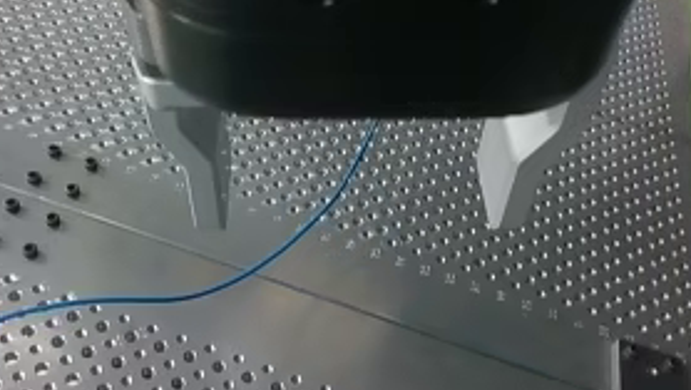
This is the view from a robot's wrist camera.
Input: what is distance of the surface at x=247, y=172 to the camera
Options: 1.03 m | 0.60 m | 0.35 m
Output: 0.60 m
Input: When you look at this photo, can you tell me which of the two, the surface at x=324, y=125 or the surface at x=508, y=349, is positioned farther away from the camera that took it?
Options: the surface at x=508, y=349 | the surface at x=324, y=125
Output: the surface at x=324, y=125
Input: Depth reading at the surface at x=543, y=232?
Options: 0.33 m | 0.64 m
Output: 0.64 m
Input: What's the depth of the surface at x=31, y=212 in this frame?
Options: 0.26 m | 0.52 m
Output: 0.52 m
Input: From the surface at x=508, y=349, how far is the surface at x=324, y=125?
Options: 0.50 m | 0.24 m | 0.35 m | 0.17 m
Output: 0.24 m
